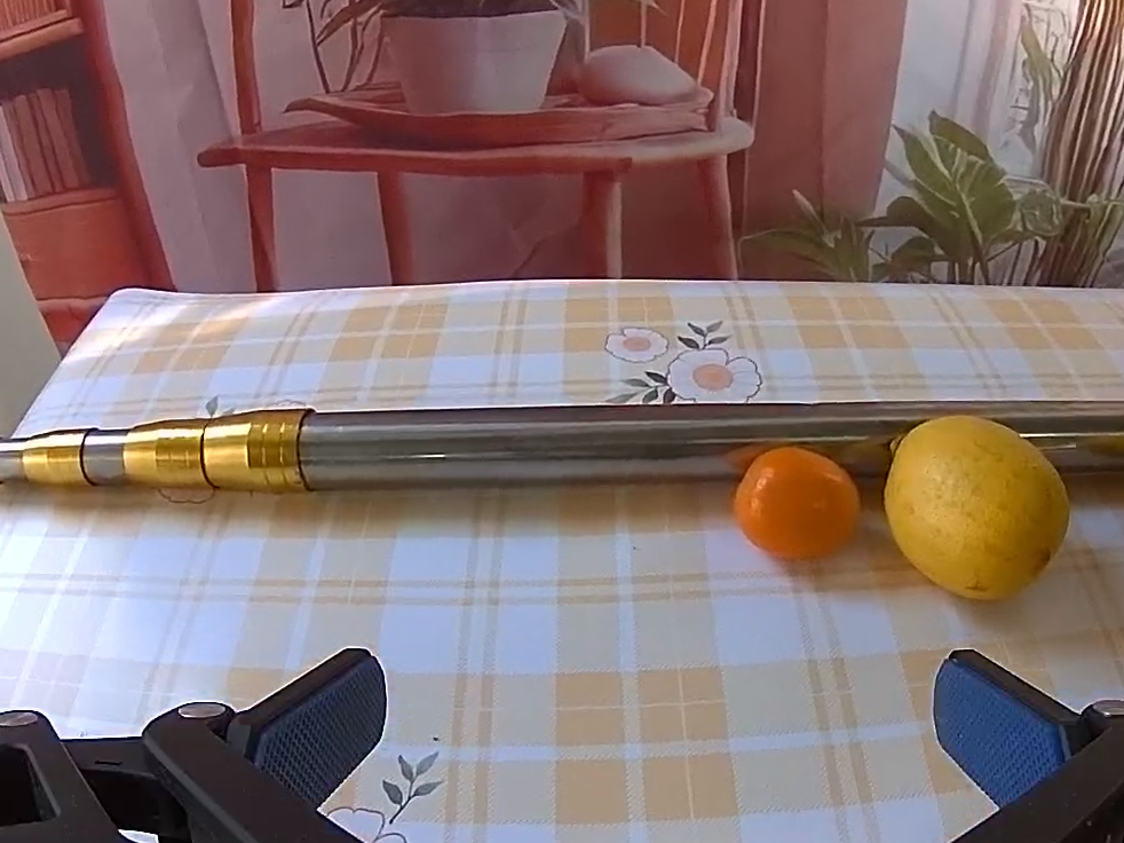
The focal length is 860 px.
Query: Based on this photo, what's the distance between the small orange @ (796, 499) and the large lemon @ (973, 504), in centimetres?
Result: It comes to 5.6 cm.
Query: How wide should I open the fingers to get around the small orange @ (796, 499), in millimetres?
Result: Roughly 41 mm.
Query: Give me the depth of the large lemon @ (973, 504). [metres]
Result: Roughly 0.241 m from the viewpoint.
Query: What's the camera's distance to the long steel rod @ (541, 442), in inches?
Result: It's about 11.4 in away.
